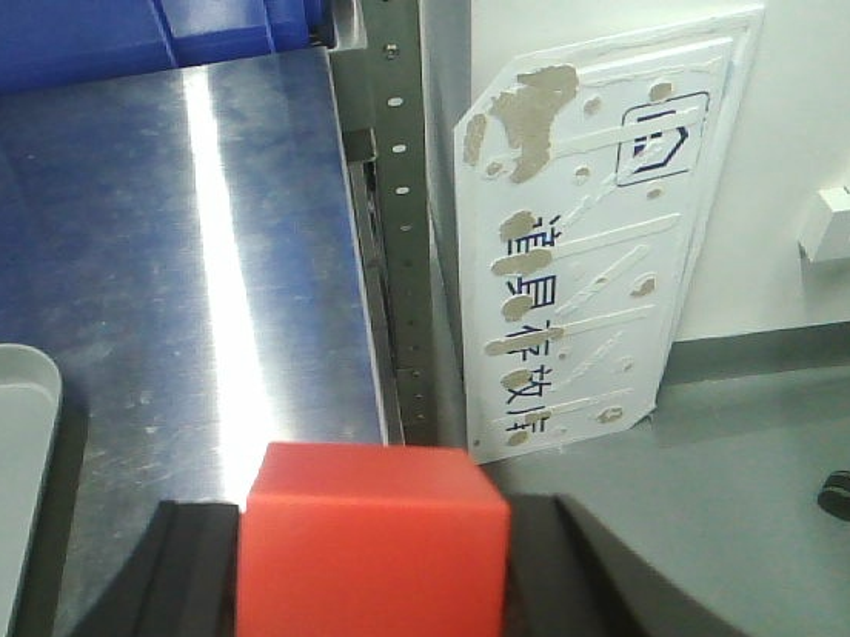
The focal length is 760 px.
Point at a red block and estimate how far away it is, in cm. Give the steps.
Pixel: (371, 565)
Edges: (239, 588), (501, 598)
Span in pixels = sqrt((501 - 239)^2 + (598 - 588)^2) = 262 px
Physical span ≈ 3.1 cm
Depth = focal length * physical span / span in pixels = 760 * 3.1 / 262 = 9.0 cm
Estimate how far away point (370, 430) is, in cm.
31.0
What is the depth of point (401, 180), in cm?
75.7
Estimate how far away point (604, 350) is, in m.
1.051
